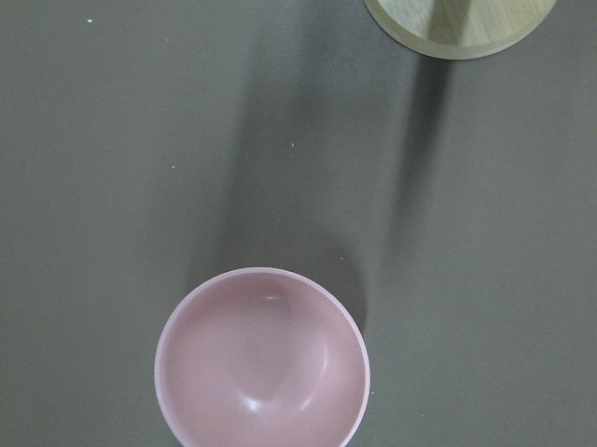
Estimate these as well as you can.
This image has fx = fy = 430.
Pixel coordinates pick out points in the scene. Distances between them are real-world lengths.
The point at column 70, row 143 and the point at column 463, row 17 sit about thirty centimetres from each other.
The point at column 232, row 426 and the point at column 460, row 159 sit about twenty-five centimetres from each other.
The point at column 62, row 17 and the point at column 90, row 425 sit about thirty-one centimetres from each other.
The range from the camera to the point at column 419, row 61 is thirty-one centimetres.
